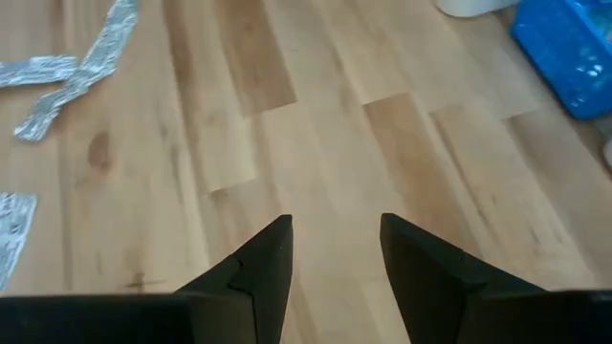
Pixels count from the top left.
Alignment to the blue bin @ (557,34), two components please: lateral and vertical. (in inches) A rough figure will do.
right by 6 inches, then up by 3 inches

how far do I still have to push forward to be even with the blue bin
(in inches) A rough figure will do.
about 5 inches

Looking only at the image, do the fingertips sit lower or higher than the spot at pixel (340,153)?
lower

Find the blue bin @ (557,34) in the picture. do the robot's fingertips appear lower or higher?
lower

